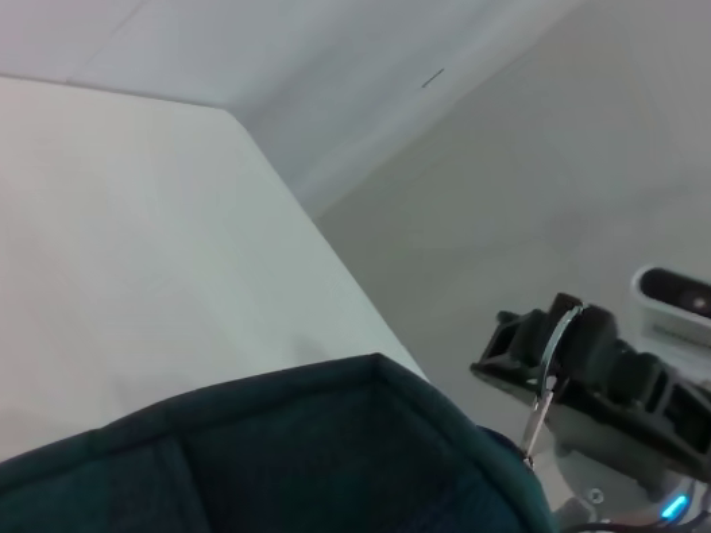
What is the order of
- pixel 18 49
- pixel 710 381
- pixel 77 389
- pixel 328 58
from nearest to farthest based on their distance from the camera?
pixel 710 381
pixel 77 389
pixel 18 49
pixel 328 58

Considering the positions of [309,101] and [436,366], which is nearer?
[309,101]

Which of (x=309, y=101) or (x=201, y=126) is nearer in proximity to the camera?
(x=201, y=126)

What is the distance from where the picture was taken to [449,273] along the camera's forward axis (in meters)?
1.63

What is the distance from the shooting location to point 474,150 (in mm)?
1573

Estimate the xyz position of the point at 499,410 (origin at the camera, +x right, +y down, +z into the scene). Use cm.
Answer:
(29.5, 29.6, 167.7)

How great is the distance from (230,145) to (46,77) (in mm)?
236

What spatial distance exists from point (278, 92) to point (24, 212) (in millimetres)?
426

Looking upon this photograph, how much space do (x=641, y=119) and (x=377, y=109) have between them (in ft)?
1.95

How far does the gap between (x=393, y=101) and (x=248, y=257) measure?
592 millimetres

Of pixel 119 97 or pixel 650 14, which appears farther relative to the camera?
pixel 650 14

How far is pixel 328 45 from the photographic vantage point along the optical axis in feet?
2.73

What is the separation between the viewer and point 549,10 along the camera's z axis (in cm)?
134.4

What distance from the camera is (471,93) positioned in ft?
5.09

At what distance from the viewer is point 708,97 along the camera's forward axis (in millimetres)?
1487

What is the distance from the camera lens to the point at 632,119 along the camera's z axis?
151.8 centimetres

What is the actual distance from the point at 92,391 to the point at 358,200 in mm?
1221

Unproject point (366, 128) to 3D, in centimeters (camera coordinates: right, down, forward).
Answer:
(1.6, -20.8, 124.3)

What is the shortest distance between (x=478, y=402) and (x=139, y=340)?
1270 millimetres

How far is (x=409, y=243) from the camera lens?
1.63 metres

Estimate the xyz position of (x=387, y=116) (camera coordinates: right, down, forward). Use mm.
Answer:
(49, -229, 1262)

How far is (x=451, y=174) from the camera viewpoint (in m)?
1.59

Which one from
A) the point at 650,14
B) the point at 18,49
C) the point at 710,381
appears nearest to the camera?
the point at 710,381
